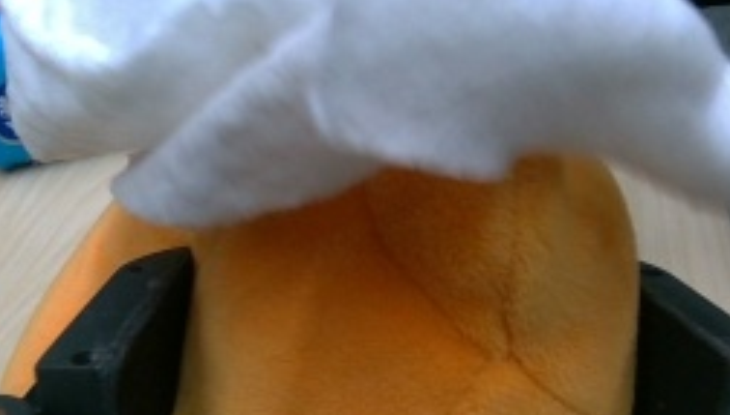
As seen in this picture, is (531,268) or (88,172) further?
(88,172)

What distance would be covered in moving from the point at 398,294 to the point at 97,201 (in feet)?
0.792

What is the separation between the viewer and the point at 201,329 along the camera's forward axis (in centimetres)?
8.3

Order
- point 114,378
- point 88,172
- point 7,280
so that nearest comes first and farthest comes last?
point 114,378
point 7,280
point 88,172

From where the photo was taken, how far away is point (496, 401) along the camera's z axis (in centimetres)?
7.1

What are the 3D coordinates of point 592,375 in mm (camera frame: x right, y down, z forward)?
(27, 20, 75)

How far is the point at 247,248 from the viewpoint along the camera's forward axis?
0.272ft

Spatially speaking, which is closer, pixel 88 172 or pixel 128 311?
pixel 128 311

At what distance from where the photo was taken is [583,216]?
7.9 centimetres

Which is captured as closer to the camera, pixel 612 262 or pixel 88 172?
pixel 612 262

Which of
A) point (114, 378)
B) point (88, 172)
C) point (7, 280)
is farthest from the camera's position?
point (88, 172)

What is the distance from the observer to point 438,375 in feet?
0.238

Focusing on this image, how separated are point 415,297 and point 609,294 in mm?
25

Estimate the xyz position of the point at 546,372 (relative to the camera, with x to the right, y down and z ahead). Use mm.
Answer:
(21, 19, 73)

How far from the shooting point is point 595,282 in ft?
0.257

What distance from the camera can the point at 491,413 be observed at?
0.071m

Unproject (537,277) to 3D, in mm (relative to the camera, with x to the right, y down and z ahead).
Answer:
(20, 8, 74)

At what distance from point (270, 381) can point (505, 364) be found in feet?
0.092

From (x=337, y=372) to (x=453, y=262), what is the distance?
19mm

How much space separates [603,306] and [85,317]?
0.063 meters

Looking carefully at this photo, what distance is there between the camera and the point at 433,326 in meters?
0.075

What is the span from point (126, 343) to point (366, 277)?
0.029 metres

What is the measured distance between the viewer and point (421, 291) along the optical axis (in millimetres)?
76
